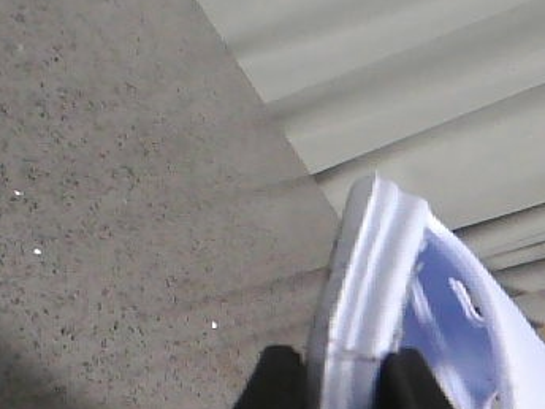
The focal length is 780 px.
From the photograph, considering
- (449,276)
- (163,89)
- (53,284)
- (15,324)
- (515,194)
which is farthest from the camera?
(515,194)

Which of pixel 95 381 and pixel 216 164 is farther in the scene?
pixel 216 164

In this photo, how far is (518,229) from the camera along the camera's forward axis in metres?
1.080

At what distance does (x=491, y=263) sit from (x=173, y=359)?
79.8 cm

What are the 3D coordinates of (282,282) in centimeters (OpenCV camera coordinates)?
(0.9, 6.7, 67.0)

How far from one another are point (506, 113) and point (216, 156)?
40.4 cm

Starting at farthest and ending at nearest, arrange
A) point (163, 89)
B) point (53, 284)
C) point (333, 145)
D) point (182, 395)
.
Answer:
point (333, 145) > point (163, 89) > point (182, 395) > point (53, 284)

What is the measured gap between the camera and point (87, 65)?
1.494 ft

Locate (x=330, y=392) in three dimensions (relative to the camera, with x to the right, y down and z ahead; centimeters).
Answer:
(0.7, 2.4, 10.1)

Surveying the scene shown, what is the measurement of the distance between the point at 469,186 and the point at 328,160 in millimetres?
210

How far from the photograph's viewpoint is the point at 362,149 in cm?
88.6

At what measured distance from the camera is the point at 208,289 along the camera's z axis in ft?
1.726

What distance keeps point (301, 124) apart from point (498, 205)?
1.136ft

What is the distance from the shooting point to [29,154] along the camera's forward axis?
0.378 metres

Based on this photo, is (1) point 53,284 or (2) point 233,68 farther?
(2) point 233,68

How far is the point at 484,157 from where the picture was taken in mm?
937

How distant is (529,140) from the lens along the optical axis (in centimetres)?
91.5

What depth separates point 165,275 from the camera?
18.66 inches

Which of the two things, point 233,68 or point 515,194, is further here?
point 515,194

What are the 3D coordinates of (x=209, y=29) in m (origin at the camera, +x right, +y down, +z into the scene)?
(-0.053, -0.150, 0.672)

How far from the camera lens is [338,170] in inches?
36.30

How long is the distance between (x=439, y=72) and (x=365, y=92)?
0.260 ft

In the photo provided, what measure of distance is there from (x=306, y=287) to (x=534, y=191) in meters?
0.436
